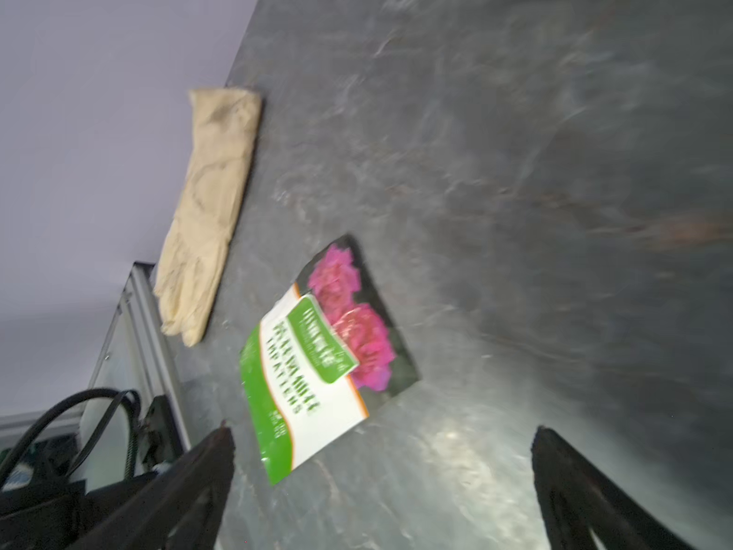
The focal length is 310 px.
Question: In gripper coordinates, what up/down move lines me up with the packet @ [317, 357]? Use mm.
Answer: 53 millimeters down.

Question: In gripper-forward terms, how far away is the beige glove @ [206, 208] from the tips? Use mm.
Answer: Roughly 244 millimeters.

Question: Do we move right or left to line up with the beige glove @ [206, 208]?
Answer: Left.

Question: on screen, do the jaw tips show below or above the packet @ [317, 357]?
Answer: Below.

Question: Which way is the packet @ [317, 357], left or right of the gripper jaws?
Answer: Left.

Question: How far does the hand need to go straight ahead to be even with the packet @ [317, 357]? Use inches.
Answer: Roughly 3.9 inches.

